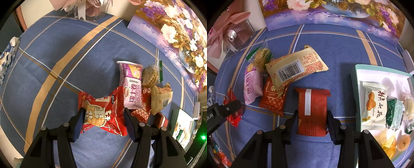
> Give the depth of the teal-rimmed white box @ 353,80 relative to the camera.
124 mm
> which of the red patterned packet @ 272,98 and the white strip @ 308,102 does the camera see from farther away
The red patterned packet
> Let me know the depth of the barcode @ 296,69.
113 mm
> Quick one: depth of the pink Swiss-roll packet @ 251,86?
119 mm
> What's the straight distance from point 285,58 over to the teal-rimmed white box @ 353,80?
119 mm
